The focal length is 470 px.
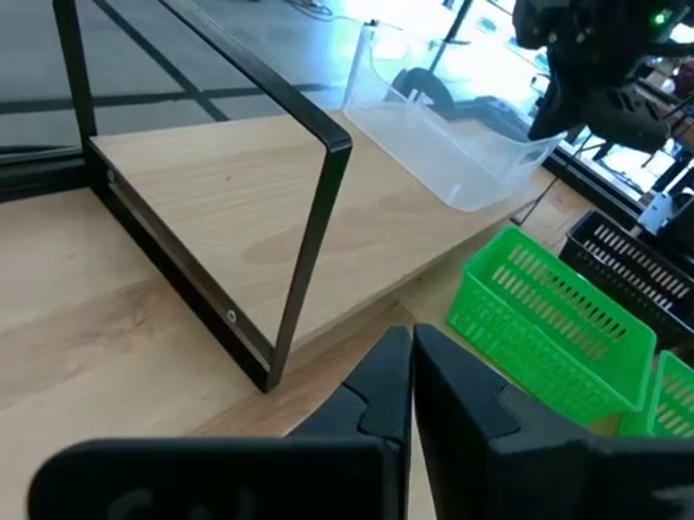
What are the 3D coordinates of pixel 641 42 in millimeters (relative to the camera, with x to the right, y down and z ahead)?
(207, -153, 319)

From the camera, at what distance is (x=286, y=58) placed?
281.8 cm

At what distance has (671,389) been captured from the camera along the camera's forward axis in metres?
0.366

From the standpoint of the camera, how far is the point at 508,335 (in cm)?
34.4

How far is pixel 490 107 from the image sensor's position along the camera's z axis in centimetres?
50.2

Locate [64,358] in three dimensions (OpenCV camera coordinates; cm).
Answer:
(-14.9, 5.2, 25.0)

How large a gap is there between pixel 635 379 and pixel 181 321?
326mm

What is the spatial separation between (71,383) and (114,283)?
7.1 centimetres

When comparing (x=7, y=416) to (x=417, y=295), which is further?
(x=417, y=295)

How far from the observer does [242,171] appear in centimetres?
35.1

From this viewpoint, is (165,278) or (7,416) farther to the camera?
(165,278)

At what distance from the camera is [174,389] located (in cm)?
26.0

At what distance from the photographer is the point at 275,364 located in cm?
25.6

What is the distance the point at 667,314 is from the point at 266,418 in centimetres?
37.8

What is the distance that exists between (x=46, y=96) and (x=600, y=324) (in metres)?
2.009

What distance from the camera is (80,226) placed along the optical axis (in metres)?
0.316
